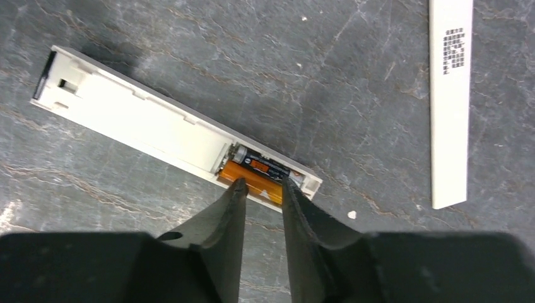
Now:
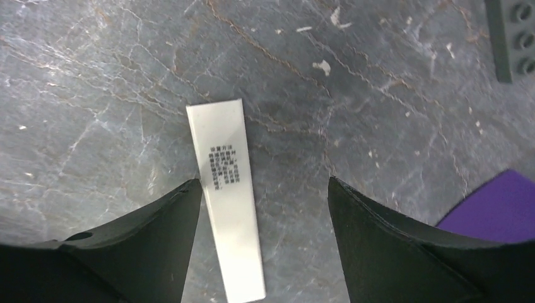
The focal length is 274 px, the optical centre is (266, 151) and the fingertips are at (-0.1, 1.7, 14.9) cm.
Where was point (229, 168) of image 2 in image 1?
[457, 51]
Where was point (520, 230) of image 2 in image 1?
out of view
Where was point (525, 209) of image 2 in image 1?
out of view
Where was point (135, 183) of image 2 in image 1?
[377, 73]
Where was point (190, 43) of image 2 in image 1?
out of view
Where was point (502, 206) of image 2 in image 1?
out of view
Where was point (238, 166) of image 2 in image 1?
[464, 50]
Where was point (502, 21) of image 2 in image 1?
out of view
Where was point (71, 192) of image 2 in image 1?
[327, 83]
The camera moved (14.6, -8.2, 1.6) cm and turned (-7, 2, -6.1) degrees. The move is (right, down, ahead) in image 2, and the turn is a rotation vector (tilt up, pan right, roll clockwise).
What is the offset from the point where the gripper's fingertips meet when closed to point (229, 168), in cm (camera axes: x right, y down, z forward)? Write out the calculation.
Match in image 1: (457, 51)
Lens distortion: small
Corrected for the turn = (457, 51) rotated by (7, -2, 6.1) degrees = (463, 36)
Shift in x = 463 - 229 = 234 px
Pixels from centre = 463 - 266 = 197 px
Depth = (focal length * move right - pixels from centre * move ahead) / shift = (274 * 14.6 - 197 * 1.6) / 234 = (4000.4 - 315.2) / 234 = 3685.2 / 234 = 15.7 cm
Right of the camera = (x - centre x) * depth / focal length = (229 - 266) * 15.7 / 274 = -2.1 cm
Down from the camera = (y - centre y) * depth / focal length = (168 - 151) * 15.7 / 274 = 1.0 cm
From the fingertips = (right, down, depth) - fingertips = (-2.1, 1.0, 15.7) - (-0.1, 1.7, 14.9) = (-2.0, -0.7, 0.8) cm
Between the fingers? maybe
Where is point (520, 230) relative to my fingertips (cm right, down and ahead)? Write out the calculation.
Match in image 1: out of view, so can't triangulate
Depth by eye ~ 17.6 cm
Right of the camera ~ 16.5 cm
Down from the camera ~ 5.1 cm
From the fingertips = (right, down, depth) - fingertips = (16.5, 5.1, 17.6) - (-0.1, 1.7, 14.9) = (16.6, 3.4, 2.7) cm
Between the fingers? no
